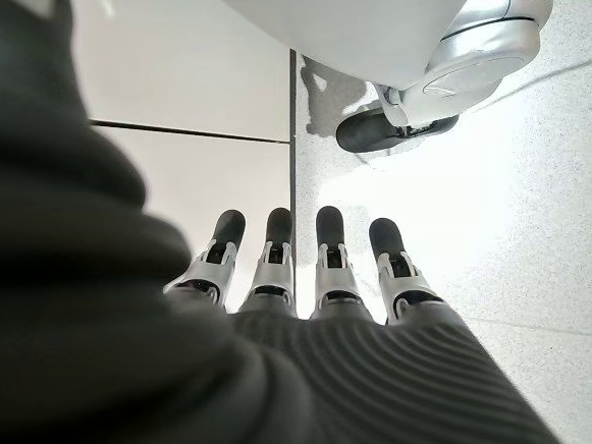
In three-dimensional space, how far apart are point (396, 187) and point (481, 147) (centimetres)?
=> 13.8
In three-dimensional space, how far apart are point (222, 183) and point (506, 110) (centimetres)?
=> 45.7
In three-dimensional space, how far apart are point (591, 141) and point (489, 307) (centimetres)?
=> 29.0
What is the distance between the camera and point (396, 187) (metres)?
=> 0.552
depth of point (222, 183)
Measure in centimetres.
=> 33.8
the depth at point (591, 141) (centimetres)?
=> 49.6
